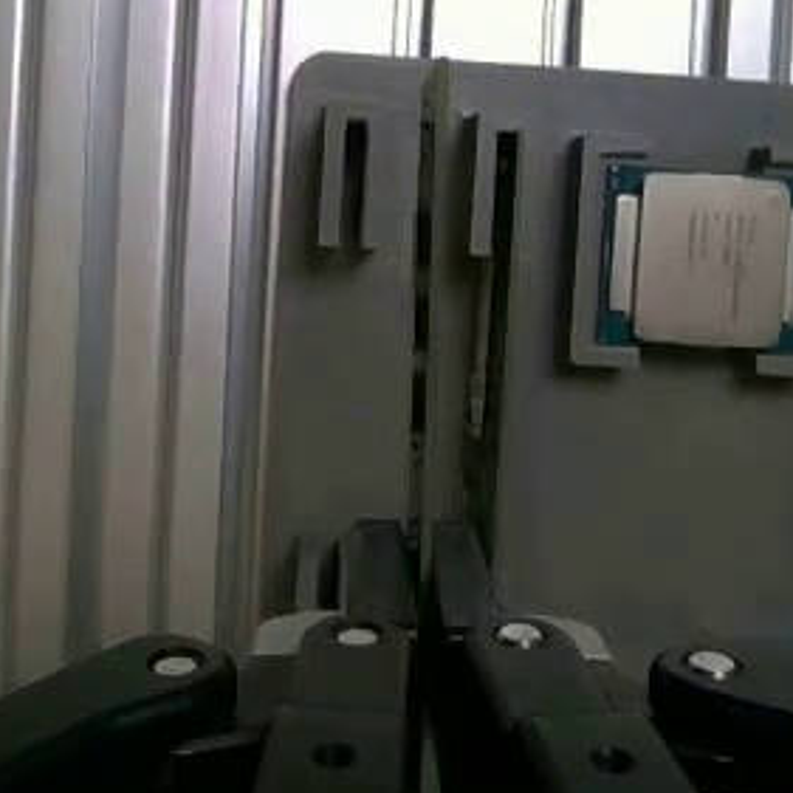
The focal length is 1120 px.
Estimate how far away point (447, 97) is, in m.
0.267
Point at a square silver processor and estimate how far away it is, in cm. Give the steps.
Position in the image: (712, 249)
Edges: (707, 346), (719, 177)
Size in the image = √((719 − 707)² + (346 − 177)²) = 169 px
Physical size ≈ 4.2 cm
Distance = focal length × physical size ÷ size in the image = 1120 × 4.2 ÷ 169 = 27.8 cm
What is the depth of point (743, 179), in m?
0.273
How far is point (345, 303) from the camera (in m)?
0.286
